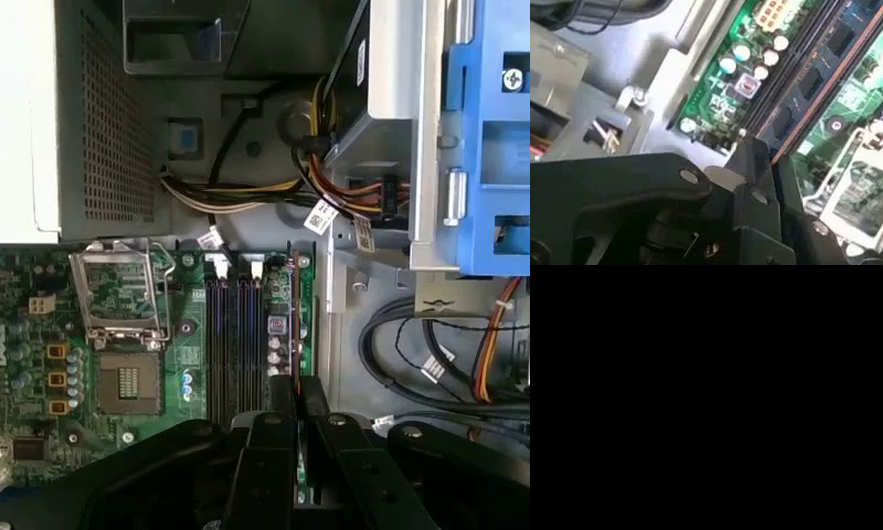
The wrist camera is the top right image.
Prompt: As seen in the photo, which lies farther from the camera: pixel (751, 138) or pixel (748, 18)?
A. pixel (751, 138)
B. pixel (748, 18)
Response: B. pixel (748, 18)

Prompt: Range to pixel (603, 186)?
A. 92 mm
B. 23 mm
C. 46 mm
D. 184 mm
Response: A. 92 mm

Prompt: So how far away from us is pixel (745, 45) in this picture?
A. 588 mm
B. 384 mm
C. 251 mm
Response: C. 251 mm

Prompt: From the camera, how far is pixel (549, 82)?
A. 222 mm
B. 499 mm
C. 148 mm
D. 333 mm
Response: A. 222 mm

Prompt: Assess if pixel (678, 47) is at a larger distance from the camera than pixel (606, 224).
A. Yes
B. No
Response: A. Yes

